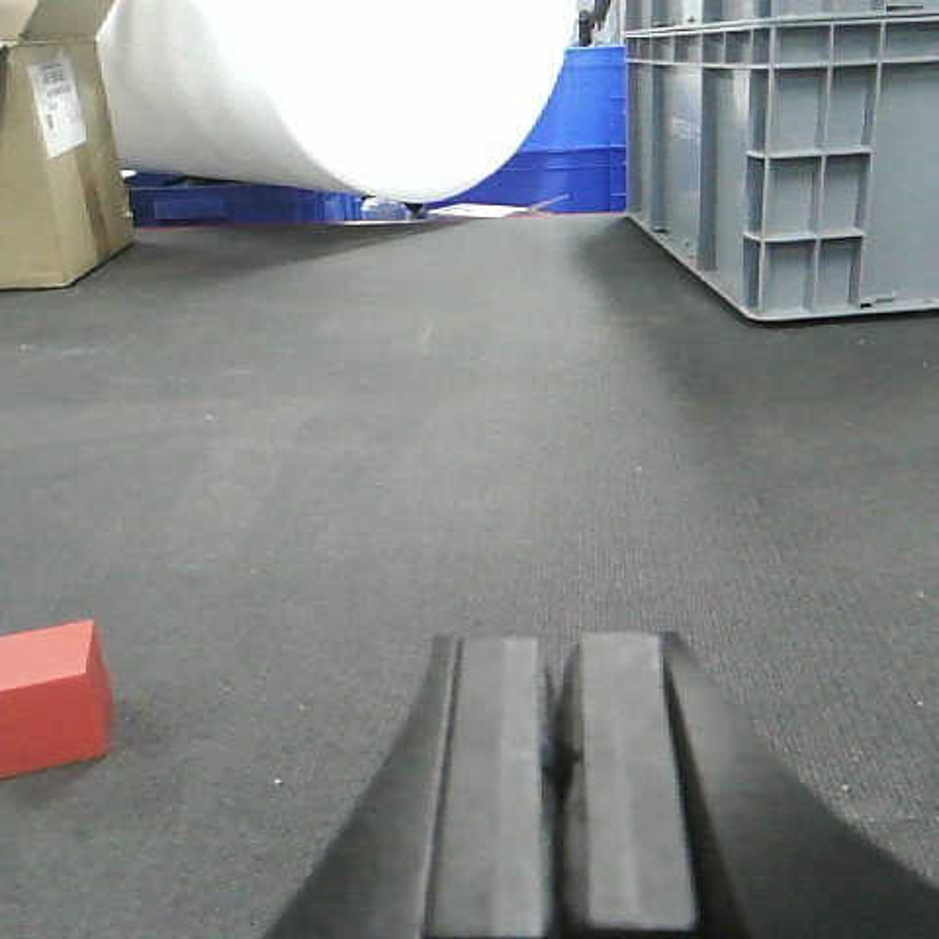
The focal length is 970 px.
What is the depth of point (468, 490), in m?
0.548
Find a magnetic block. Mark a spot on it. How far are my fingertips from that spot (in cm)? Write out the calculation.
Where the fingertips would meet: pixel (547, 680), depth ≈ 12.0 cm
Magnetic block: pixel (42, 695), depth ≈ 33.8 cm
Forward = object depth − fingertip depth = 33.8 − 12.0 = 21.8 cm
Right of the fingertips ≈ -17.3 cm
Down from the fingertips ≈ 5.9 cm
Straight-line distance = √(forward² + right² + down²) = √(21.8² + (-17.3)² + 5.9²) = 28.4 cm
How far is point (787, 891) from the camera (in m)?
0.073
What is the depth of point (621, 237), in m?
1.189
